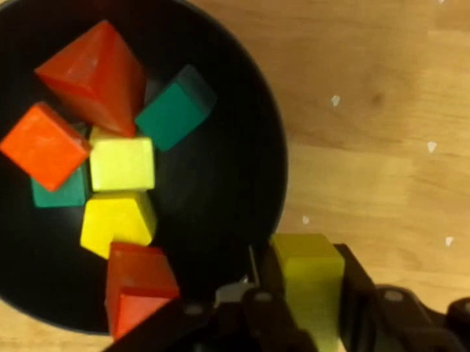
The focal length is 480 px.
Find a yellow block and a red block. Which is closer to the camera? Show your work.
Yellow block: at (121, 154), depth ≈ 25.6 cm
Red block: at (141, 289), depth ≈ 21.6 cm
Comparison: 21.6 < 25.6
Closer to the camera: red block
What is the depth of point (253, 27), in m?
0.274
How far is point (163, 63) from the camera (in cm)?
26.5
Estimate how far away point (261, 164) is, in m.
0.256
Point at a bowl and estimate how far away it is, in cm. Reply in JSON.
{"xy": [216, 194], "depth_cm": 29.1}
